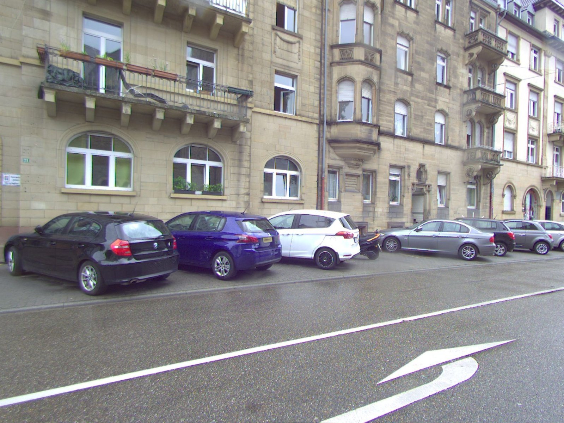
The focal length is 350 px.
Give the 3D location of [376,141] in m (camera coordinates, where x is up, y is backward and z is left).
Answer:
(3.34, -17.07, -4.71)

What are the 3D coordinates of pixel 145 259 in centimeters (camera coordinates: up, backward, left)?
(-87, -661, 254)

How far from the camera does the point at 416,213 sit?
21370mm

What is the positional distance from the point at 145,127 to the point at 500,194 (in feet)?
80.1

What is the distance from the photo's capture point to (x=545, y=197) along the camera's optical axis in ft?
95.6

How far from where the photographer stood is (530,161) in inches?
1051

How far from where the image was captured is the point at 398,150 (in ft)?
63.7

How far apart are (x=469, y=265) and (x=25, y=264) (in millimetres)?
11833

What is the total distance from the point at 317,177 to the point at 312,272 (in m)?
7.84

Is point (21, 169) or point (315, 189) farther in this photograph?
point (315, 189)

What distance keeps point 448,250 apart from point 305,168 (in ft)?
23.2

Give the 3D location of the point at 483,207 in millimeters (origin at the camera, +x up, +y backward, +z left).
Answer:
(274, -23812, -14180)

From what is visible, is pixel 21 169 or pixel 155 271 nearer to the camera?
pixel 155 271

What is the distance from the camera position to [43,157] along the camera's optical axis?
11.0 m

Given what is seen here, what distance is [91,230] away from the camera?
7.05m

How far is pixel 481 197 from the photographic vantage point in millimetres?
23657

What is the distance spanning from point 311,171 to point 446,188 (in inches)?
416

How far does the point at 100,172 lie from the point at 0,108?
10.3 feet

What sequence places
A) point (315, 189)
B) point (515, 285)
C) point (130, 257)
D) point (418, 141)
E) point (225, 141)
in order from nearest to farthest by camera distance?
point (130, 257)
point (515, 285)
point (225, 141)
point (315, 189)
point (418, 141)

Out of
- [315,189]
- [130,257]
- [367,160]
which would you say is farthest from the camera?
[367,160]

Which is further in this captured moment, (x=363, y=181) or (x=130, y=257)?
(x=363, y=181)

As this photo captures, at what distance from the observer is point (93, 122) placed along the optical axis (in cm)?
1168

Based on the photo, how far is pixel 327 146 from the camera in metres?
16.9
